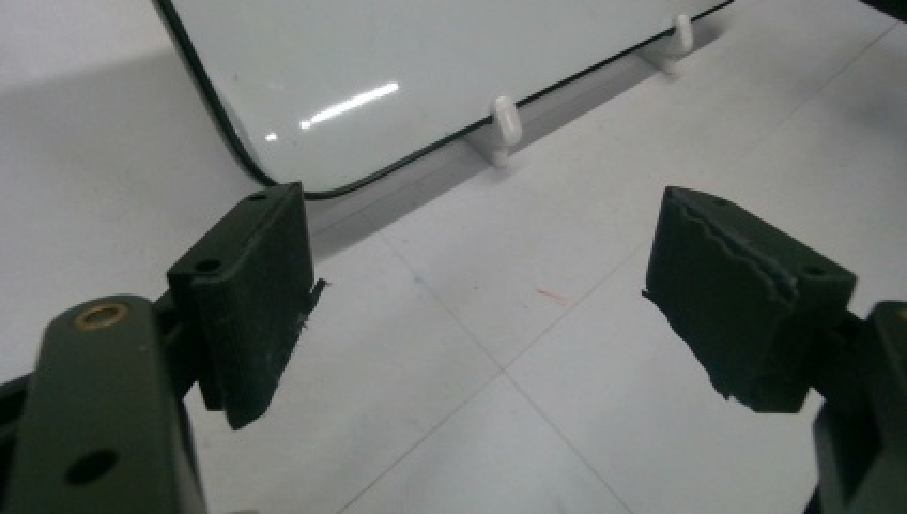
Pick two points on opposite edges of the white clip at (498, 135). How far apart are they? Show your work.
True size: about 2.9 cm
Endpoints: (482, 156), (517, 112)
Size in pixels = sqrt((517 - 482)^2 + (156 - 112)^2) = 56 px
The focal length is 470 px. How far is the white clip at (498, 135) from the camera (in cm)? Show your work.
Depth = focal length * true size / size in pixels = 470 * 2.9 / 56 = 24.3 cm
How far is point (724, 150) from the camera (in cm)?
28.5
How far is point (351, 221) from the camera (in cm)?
20.5
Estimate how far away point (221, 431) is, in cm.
15.1
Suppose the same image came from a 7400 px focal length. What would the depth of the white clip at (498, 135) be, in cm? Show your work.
Depth = focal length * true size / size in pixels = 7400 * 2.9 / 56 = 383.2 cm
